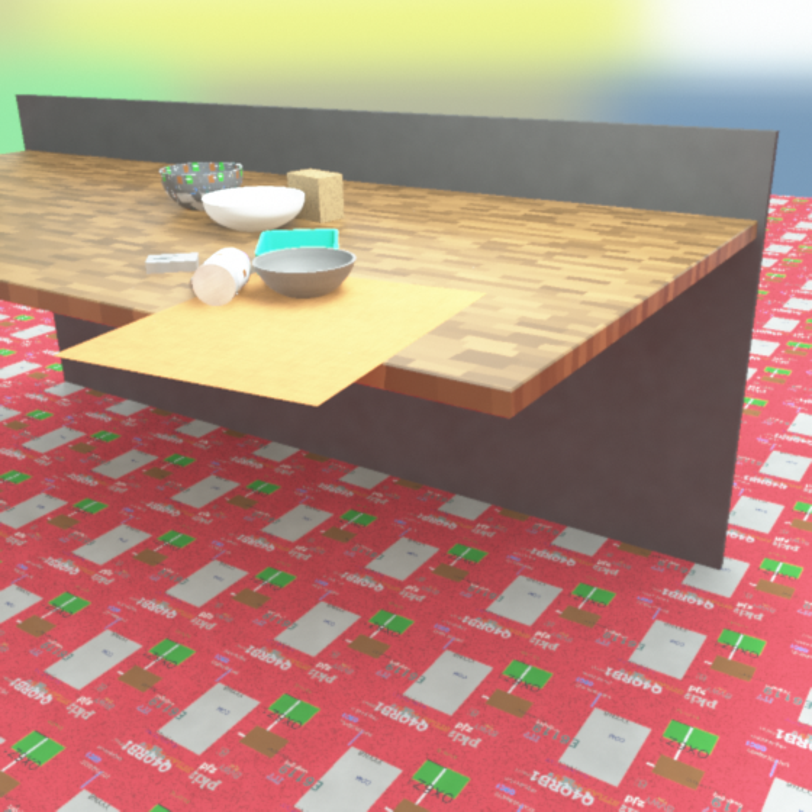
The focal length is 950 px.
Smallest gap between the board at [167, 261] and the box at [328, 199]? around 0.296 m
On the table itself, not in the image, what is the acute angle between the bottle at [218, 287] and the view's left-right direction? around 84 deg
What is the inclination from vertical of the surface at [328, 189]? around 0 deg
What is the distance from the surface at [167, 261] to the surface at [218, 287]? around 0.191 m
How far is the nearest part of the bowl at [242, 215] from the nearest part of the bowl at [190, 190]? around 0.057 m
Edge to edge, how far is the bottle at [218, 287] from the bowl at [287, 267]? around 0.010 m
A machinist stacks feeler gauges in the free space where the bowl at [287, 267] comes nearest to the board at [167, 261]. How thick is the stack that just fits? around 0.135 m
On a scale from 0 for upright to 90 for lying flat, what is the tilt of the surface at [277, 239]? around 1 deg
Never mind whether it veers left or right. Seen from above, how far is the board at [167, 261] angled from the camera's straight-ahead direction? around 83 deg
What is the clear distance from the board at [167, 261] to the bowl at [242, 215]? around 0.165 m
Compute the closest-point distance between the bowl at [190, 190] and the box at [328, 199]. around 0.118 m
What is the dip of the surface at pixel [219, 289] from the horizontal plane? around 90 deg
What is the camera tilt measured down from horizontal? around 23 deg
